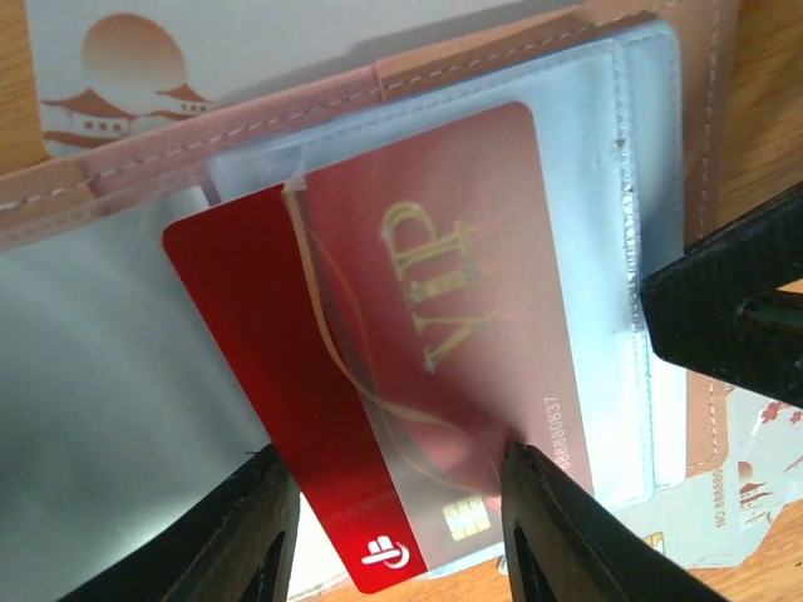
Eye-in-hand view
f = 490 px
With pixel x increasing to the right, is the pagoda drawing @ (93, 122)'s x-coordinate minus the image centre's x negative or positive?
A: positive B: negative
=> B
If someone blew on the pagoda drawing from the side facing away from the middle of the photo, which way would it drift in the image, right or left?
A: right B: left
=> A
Which of the pagoda drawing or the red VIP card @ (380, 304) has the larger y coordinate if y increases downward in the image?
A: the pagoda drawing B: the red VIP card
=> B
